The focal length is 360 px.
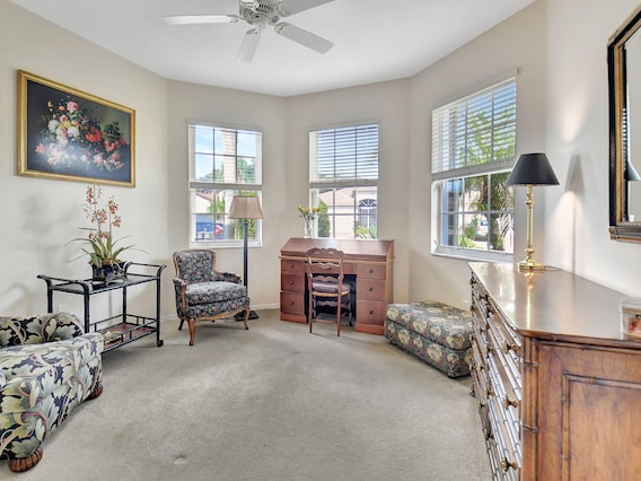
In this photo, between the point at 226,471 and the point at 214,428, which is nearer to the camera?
the point at 226,471

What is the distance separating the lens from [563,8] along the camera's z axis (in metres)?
2.41

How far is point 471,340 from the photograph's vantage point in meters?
2.60

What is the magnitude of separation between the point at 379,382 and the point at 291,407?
0.75 metres

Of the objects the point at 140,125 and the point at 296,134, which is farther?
the point at 296,134

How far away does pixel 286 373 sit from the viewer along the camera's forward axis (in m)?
2.89

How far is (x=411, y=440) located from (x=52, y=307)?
2.94 m

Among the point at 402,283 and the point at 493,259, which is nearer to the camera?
the point at 493,259

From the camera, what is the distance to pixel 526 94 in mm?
2846

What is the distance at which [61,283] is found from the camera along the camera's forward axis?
2937 mm

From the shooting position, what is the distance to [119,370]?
2.87m

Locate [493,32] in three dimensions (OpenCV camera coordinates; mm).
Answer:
(1486, -1791, 3117)

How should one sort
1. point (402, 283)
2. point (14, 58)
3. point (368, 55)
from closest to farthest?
point (14, 58)
point (368, 55)
point (402, 283)

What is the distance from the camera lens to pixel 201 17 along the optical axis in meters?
2.38

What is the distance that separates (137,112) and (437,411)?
13.2 ft

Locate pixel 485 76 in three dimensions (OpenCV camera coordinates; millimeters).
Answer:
(1468, -1462, 3224)

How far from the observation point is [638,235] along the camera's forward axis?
1.54 metres

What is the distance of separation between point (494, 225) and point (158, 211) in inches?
142

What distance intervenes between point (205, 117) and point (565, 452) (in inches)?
178

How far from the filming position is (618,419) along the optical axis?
1007 millimetres

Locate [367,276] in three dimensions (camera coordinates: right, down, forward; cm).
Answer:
(51, 39, 395)

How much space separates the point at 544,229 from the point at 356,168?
2349 mm

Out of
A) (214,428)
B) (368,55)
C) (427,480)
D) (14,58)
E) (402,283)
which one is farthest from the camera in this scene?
(402,283)
